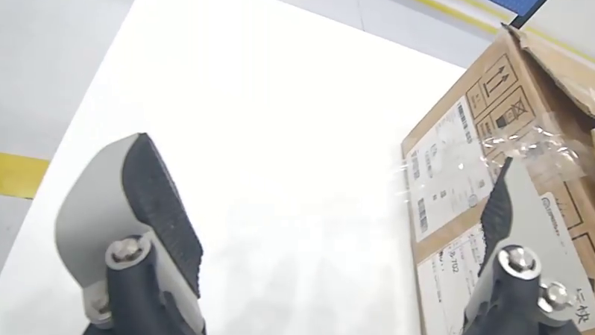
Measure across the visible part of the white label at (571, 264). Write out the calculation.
Physical size ~ 7.6 cm
Edge pixels: (549, 192), (591, 329)
Apparent size = sqrt((591 - 549)**2 + (329 - 192)**2) = 143 px
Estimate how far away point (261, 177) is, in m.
0.306
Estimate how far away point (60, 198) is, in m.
0.229
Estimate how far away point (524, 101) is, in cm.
24.8
